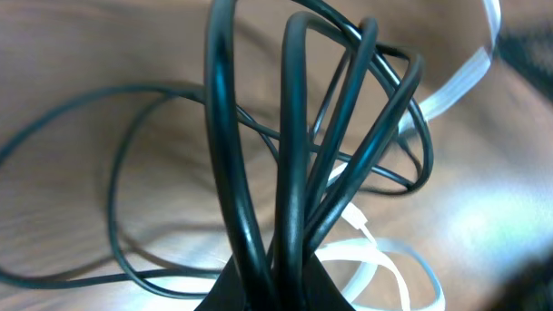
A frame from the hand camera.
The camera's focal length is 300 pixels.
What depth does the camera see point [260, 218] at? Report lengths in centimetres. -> I'd estimate 23.5 cm.
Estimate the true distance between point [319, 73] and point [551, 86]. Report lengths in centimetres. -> I'd say 17.0 cm.
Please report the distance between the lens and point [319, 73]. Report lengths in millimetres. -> 282 mm from the camera.
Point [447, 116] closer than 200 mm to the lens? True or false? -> False
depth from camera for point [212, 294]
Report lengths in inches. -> It's 2.4 in away.
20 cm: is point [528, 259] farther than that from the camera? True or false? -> True
